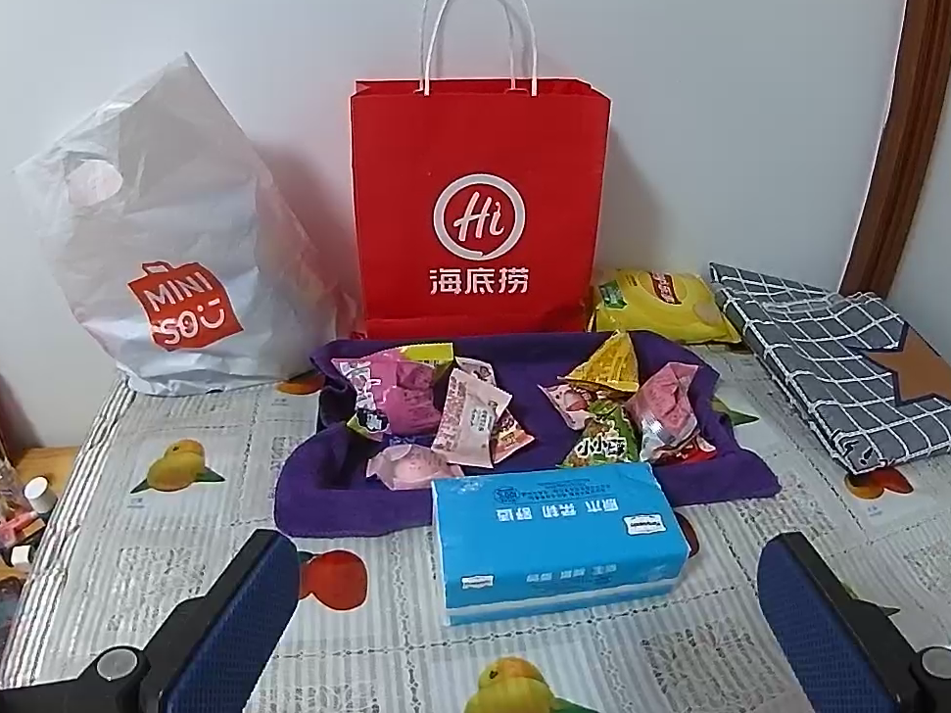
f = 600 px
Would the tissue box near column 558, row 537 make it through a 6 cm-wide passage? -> no
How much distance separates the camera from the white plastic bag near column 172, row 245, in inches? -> 16.9
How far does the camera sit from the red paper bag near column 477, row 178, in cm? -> 51.7
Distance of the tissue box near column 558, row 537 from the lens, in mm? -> 358
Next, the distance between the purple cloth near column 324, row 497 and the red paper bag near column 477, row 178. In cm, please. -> 30.1
